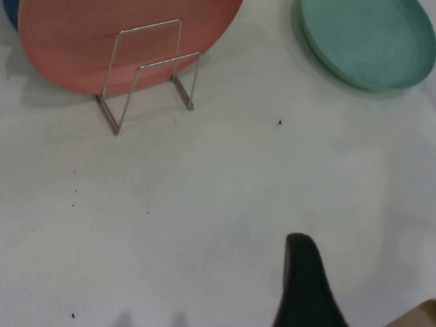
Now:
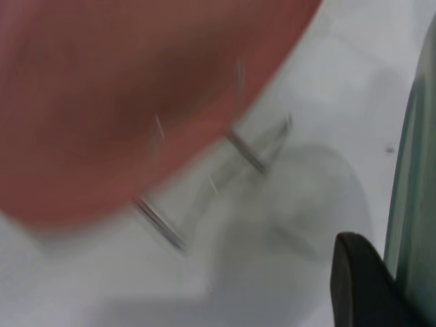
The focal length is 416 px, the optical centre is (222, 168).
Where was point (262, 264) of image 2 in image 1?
[173, 166]
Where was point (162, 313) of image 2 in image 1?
[96, 173]
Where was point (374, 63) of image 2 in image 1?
[291, 71]
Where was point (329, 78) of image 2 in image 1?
[257, 70]
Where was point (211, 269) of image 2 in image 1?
[138, 158]
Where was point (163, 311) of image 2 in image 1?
[97, 172]
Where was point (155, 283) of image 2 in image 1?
[97, 154]
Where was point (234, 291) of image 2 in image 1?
[148, 175]
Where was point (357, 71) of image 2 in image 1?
[278, 72]
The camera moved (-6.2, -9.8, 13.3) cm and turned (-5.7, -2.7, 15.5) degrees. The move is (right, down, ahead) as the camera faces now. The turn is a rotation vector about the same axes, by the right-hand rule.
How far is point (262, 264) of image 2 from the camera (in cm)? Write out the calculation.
Same point in image 1: (173, 166)
Lens distortion: small
Without the rotation = (173, 166) rotated by (5.7, 2.7, -15.5) degrees = (188, 136)
Shift in y = 136 - 264 = -128 px
Pixels from centre = 136 - 168 = -32 px
Depth = (focal length · move down - pixels from centre · move ahead) / shift = (416 · (-9.8) - (-32) · 13.3) / (-128) = (-4076.8 - (-425.6)) / (-128) = -3651.2 / (-128) = 28.5 cm
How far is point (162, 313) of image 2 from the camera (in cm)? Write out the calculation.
Same point in image 1: (96, 173)
Lens distortion: small
Without the rotation = (96, 173) rotated by (5.7, 2.7, -15.5) degrees = (117, 163)
Shift in y = 163 - 313 = -150 px
Pixels from centre = 163 - 168 = -5 px
Depth = (focal length · move down - pixels from centre · move ahead) / shift = (416 · (-9.8) - (-5) · 13.3) / (-150) = (-4076.8 - (-66.5)) / (-150) = -4010.3 / (-150) = 26.7 cm
